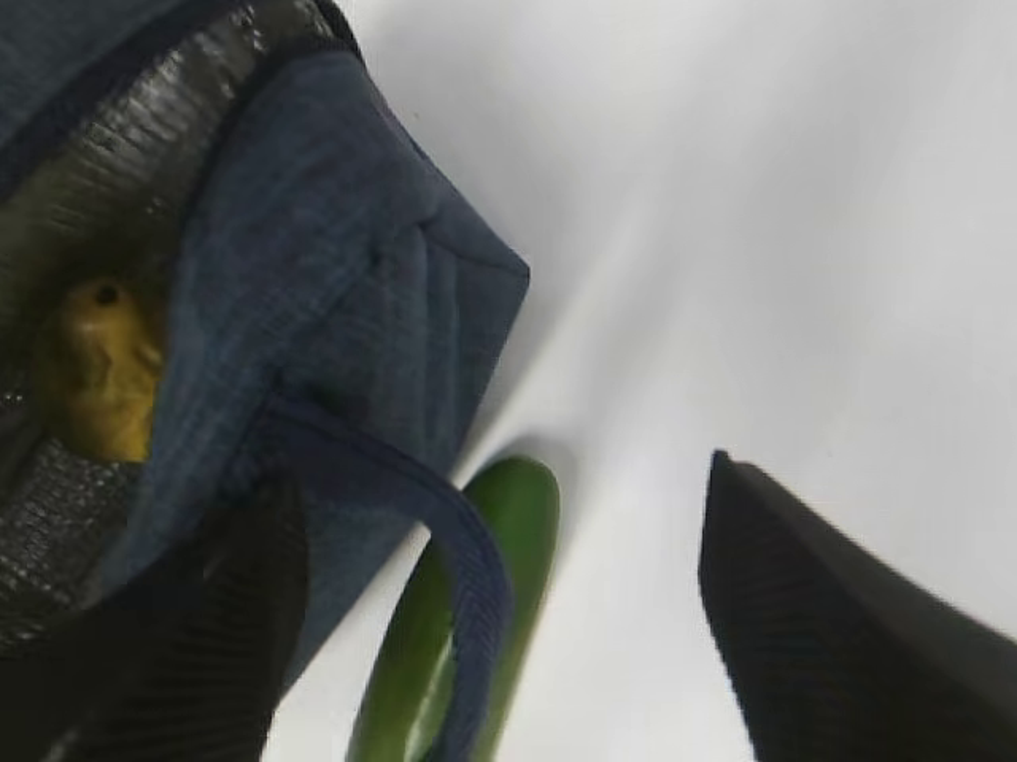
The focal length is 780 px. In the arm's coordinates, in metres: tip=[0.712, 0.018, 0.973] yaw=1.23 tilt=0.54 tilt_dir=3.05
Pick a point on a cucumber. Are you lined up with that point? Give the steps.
Cucumber: pixel (514, 492)
Going straight down, the gripper lands at: (564, 463)
Gap right in the image ≈ -0.015 m
Gap up in the image ≈ -0.008 m
Image right, in the arm's axes = (cos(yaw), sin(yaw)) = (cos(1.23), sin(1.23)) = (0.334, 0.942)
Image up, in the arm's axes = (-sin(yaw), cos(yaw)) = (-0.942, 0.334)
Move = gap right × image right + gap up × image up = -0.015 × (0.334, 0.942) + (-0.008) × (-0.942, 0.334) = (0.003, -0.017) m
Target = tip + move = (0.712, 0.018) + (0.003, -0.017) = (0.715, 0.001) m
Length of the move = √(0.003² + (-0.017)²) = 0.017 m
Lined up (within 0.02 m)? 0.017 < 0.02, so yes
